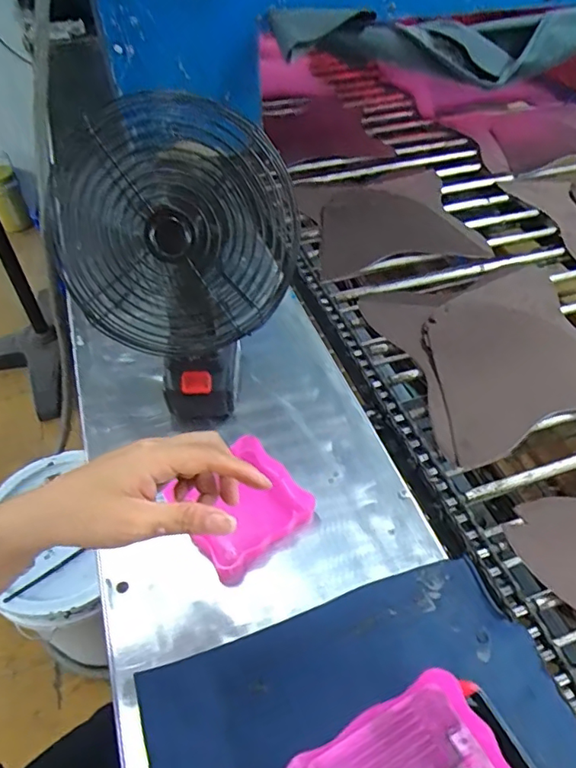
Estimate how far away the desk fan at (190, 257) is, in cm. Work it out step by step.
Endpoints: (180, 91), (180, 423)
Real size ≈ 32.0 cm
Size in the image = 423 - 91 = 332 px
Focal length ≈ 550 px
Distance from the camera = focal length × real size / size in the image = 550 × 32.0 / 332 = 53.0 cm
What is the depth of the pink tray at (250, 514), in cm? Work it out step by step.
Endpoints: (197, 547), (288, 471)
Real size ≈ 11.3 cm
Size in the image = √((288 - 197)² + (547 - 471)²) = 119 px
Distance from the camera = focal length × real size / size in the image = 550 × 11.3 / 119 = 52.2 cm
